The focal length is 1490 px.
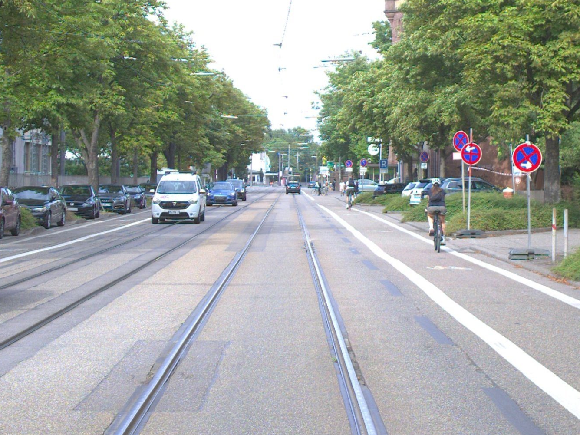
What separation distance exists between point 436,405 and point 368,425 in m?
0.83

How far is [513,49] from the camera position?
41.4 meters

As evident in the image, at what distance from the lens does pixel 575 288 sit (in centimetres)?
2211

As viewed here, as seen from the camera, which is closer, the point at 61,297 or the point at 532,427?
the point at 532,427

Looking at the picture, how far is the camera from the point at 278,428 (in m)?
9.10

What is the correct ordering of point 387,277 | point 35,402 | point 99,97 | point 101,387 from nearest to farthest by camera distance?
point 35,402
point 101,387
point 387,277
point 99,97

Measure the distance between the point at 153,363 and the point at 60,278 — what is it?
10639 mm

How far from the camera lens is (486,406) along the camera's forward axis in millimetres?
10116

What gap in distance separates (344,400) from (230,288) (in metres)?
10.4

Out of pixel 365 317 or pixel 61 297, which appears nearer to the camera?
pixel 365 317

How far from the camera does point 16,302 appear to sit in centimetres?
1815

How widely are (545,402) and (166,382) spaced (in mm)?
2829

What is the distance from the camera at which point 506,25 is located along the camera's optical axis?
42187mm

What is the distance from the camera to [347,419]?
947cm

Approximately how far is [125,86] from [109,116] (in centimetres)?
176

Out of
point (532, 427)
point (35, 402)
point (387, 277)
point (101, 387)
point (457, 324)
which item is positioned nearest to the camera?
point (532, 427)

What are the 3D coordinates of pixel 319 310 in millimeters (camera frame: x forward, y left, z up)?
(17458, -342, -1077)

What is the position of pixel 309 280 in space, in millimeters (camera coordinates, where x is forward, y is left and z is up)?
(22719, -300, -957)

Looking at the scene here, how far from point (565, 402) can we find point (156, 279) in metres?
12.9

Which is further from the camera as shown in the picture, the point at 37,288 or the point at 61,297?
the point at 37,288

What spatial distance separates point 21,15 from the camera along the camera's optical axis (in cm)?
4183

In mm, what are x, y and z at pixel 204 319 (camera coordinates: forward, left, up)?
(16261, 933, -1106)

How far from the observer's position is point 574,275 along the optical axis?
2402 cm
